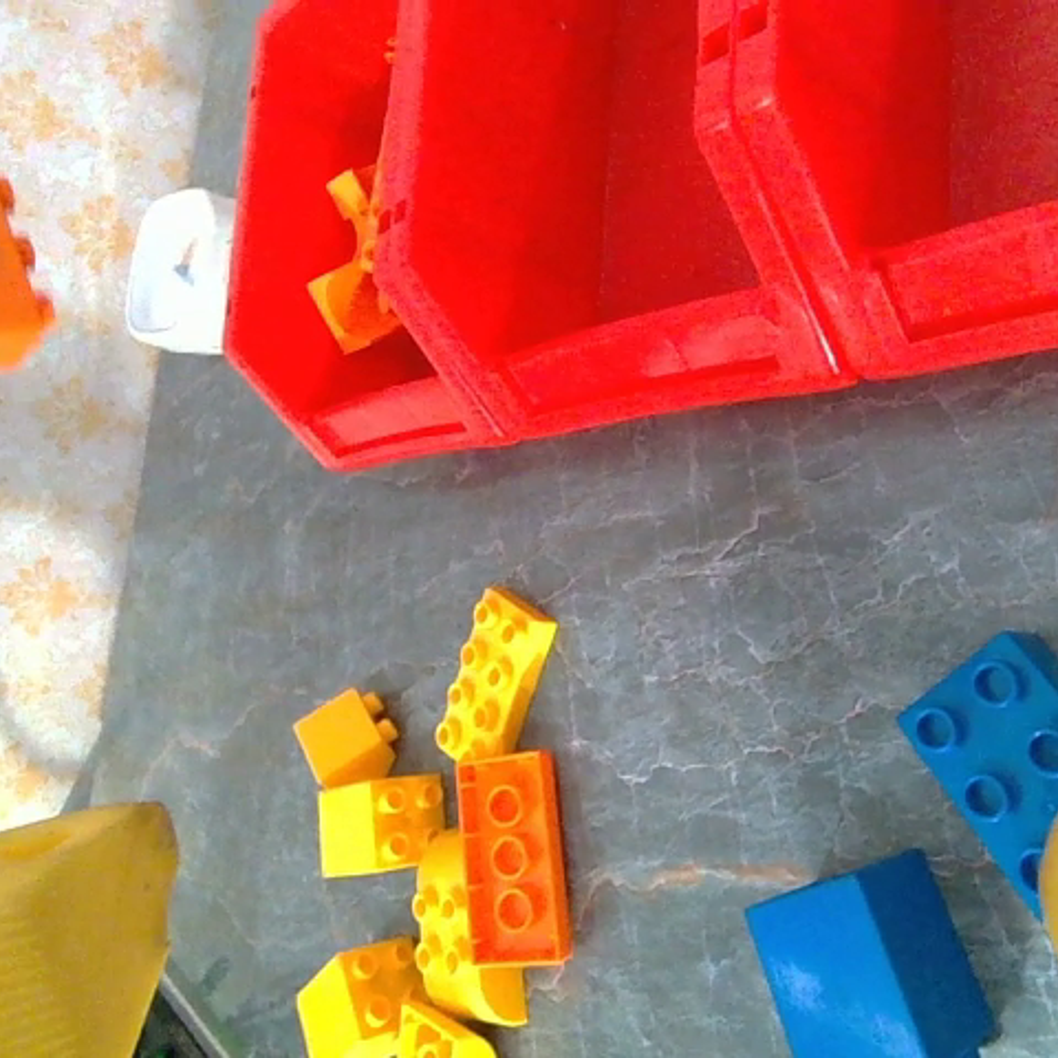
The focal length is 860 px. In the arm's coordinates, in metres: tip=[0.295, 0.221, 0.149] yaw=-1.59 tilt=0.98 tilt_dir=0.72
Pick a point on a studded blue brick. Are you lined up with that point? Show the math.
Studded blue brick: pixel (1019, 743)
Going straight down, the gripper lands at: (1010, 780)
Offset right in the picture ≈ 0.002 m
Offset up in the picture ≈ 0.007 m
Picture right, in the arm's axes = (cos(yaw), sin(yaw)) = (cos(-1.59), sin(-1.59)) = (-0.019, -1.000)
Picture up, in the arm's axes = (-sin(yaw), cos(yaw)) = (1.000, -0.019)
Move = offset right · picture right + offset up · picture up = 0.002 · (-0.019, -1.000) + 0.007 · (1.000, -0.019) = (0.007, -0.002) m
Target = tip + move = (0.295, 0.221) + (0.007, -0.002) = (0.302, 0.219) m
Distance to move = √(0.007² + (-0.002)²) = 0.007 m
Lined up (within 0.02 m)? 0.007 < 0.02, so yes
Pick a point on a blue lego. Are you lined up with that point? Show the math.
Blue lego: pixel (871, 979)
Going straight down, the gripper lands at: (1010, 780)
Offset right in the picture ≈ -0.027 m
Offset up in the picture ≈ -0.040 m
Picture right, in the arm's axes = (cos(yaw), sin(yaw)) = (cos(-1.59), sin(-1.59)) = (-0.019, -1.000)
Picture up, in the arm's axes = (-sin(yaw), cos(yaw)) = (1.000, -0.019)
Move = offset right · picture right + offset up · picture up = -0.027 · (-0.019, -1.000) + (-0.040) · (1.000, -0.019) = (-0.039, 0.028) m
Target = tip + move = (0.295, 0.221) + (-0.039, 0.028) = (0.256, 0.249) m
Distance to move = √((-0.039)² + 0.028²) = 0.048 m
Lined up (within 0.02 m)? 0.048 ≥ 0.02, so no
